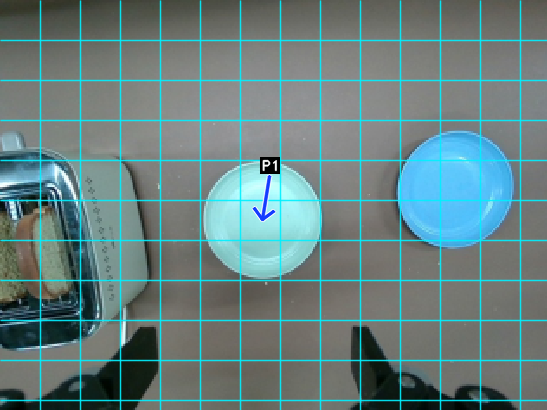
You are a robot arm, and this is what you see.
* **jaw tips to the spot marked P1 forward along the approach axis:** 41.5cm
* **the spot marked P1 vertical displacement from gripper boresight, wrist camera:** up: 0.8cm
